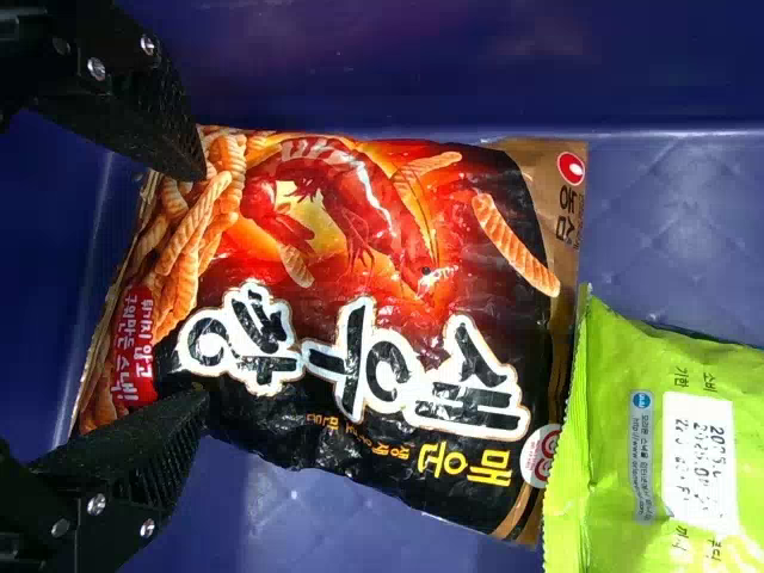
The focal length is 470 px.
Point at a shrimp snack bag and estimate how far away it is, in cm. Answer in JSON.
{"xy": [364, 299], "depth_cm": 18.1}
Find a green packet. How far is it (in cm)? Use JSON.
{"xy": [657, 478], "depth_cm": 15.3}
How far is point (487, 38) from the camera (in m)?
0.19
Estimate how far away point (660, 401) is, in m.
0.16
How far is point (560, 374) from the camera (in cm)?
18.0
